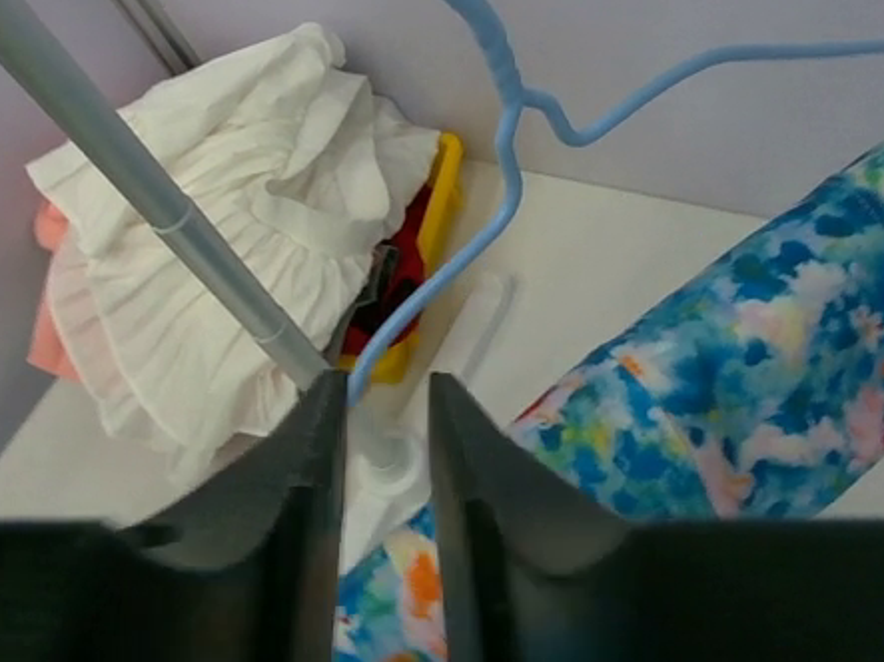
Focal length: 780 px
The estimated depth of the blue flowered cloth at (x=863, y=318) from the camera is 234 mm.
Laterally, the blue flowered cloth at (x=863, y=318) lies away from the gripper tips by 144 mm right.
